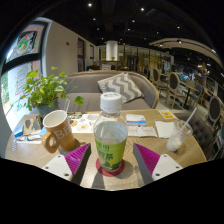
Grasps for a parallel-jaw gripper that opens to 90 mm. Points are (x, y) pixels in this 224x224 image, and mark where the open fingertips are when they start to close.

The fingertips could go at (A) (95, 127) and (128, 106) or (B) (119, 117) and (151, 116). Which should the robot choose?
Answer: A

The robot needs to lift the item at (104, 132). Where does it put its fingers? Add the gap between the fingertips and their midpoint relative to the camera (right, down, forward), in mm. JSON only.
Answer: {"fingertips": [[92, 117], [128, 118]], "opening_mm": 53, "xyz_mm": [-3, 10, 130]}

